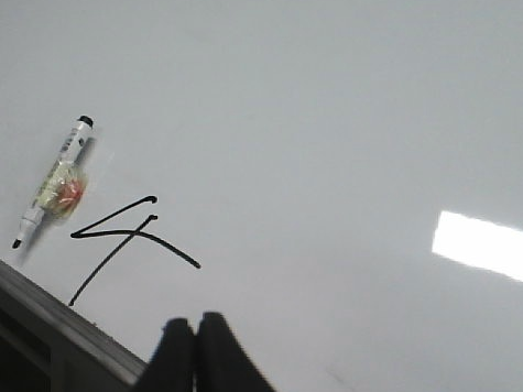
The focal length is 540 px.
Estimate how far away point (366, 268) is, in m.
0.35
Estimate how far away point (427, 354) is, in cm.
31.0
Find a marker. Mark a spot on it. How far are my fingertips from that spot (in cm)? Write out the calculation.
Where the fingertips would meet: pixel (201, 355), depth ≈ 11.7 cm
Marker: pixel (79, 133), depth ≈ 47.1 cm
Forward = object depth - fingertip depth = 47.1 - 11.7 = 35.4 cm
Right of the fingertips ≈ -10.4 cm
Down from the fingertips ≈ -9.8 cm
Straight-line distance = sqrt(forward^2 + right^2 + down^2) = sqrt(35.4^2 + (-10.4)^2 + (-9.8)^2) = 38.2 cm
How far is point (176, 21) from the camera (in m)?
0.53
